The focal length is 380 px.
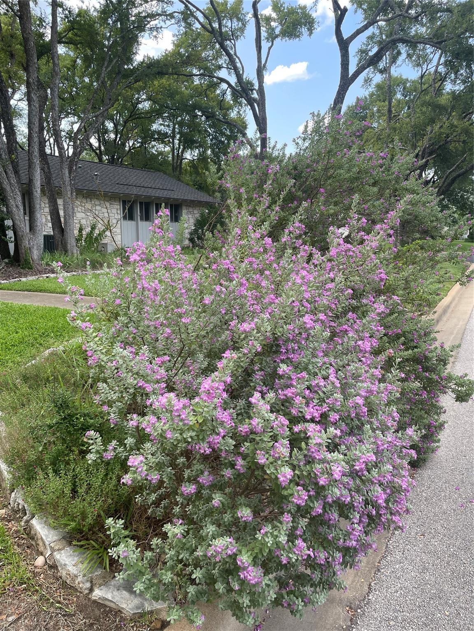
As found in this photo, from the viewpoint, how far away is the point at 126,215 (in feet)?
63.9

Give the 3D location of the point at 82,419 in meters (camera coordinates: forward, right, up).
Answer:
(2.34, -0.94, -0.63)

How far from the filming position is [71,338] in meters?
4.66

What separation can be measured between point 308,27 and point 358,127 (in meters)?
14.7

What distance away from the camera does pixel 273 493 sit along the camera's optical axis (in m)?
1.75

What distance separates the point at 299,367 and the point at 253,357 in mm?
291

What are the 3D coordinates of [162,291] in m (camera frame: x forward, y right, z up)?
(2.61, -0.51, 0.16)

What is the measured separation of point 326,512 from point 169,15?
19647 millimetres

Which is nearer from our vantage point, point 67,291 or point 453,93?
point 67,291

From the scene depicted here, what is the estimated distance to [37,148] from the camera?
39.4 ft

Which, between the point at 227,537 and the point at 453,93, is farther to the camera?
the point at 453,93

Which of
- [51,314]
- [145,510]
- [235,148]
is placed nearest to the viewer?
[145,510]

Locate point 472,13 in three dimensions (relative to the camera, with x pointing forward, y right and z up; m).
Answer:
(14.09, 8.67, 11.12)

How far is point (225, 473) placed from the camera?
1771mm

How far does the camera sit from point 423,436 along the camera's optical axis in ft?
11.3

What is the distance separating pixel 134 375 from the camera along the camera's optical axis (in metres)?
2.06

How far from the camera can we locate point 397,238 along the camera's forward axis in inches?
287

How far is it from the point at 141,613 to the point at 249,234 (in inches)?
114

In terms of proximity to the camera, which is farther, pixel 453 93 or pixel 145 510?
pixel 453 93

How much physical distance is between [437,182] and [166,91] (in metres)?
17.5

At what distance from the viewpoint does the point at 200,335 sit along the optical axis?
7.61ft

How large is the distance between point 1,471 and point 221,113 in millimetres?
26609

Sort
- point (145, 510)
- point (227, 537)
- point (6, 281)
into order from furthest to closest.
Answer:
point (6, 281) > point (145, 510) > point (227, 537)
